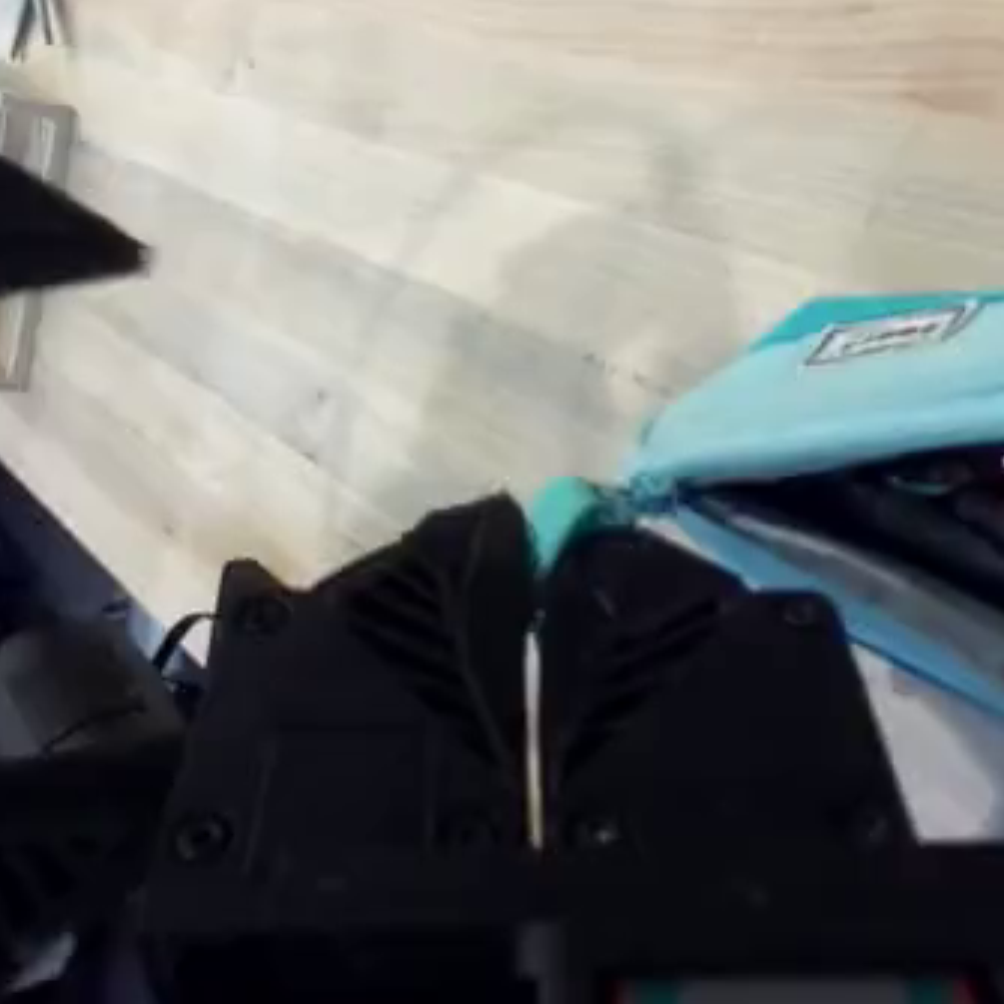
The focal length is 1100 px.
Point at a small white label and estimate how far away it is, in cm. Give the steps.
Position in the image: (906, 331)
Edges: (813, 348), (970, 319)
Size in the image = sqrt((970 - 813)^2 + (348 - 319)^2) = 160 px
Actual size ≈ 3.0 cm
Distance from the camera = focal length * actual size / size in the image = 1100 * 3.0 / 160 = 20.6 cm
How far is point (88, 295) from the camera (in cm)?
62.7
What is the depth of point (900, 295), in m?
0.277
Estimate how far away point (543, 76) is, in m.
0.368
